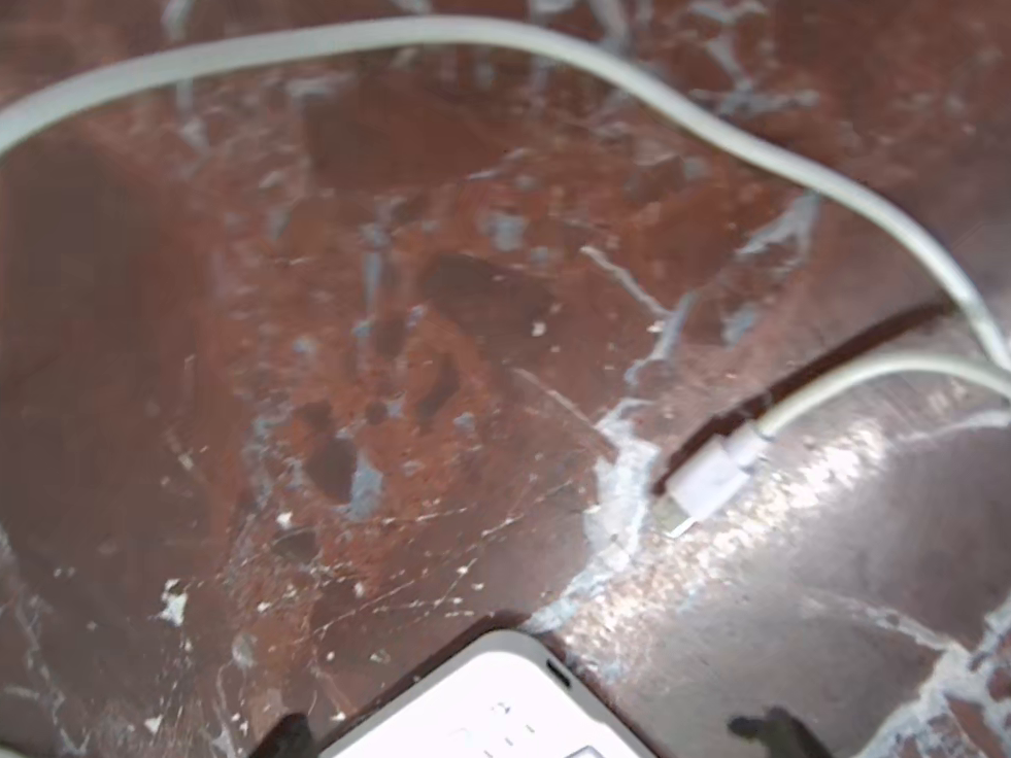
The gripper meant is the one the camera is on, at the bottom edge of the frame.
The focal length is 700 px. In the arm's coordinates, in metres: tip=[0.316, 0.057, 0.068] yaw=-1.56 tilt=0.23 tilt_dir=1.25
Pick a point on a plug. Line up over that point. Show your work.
Plug: at (707, 473)
Where the gripper would land: (601, 483)
Gap right in the picture ≈ 0.021 m
Gap up in the picture ≈ 0.008 m
Picture right, in the arm's axes = (cos(yaw), sin(yaw)) = (cos(-1.56), sin(-1.56)) = (0.011, -1.000)
Picture up, in the arm's axes = (-sin(yaw), cos(yaw)) = (1.000, 0.011)
Move = gap right × picture right + gap up × picture up = 0.021 × (0.011, -1.000) + 0.008 × (1.000, 0.011) = (0.008, -0.021) m
New position = tip + move = (0.316, 0.057) + (0.008, -0.021) = (0.324, 0.036) m
Length of the move = √(0.008² + (-0.021)²) = 0.022 m
Lined up before moving (within 0.02 m)? 0.022 ≥ 0.02, so no
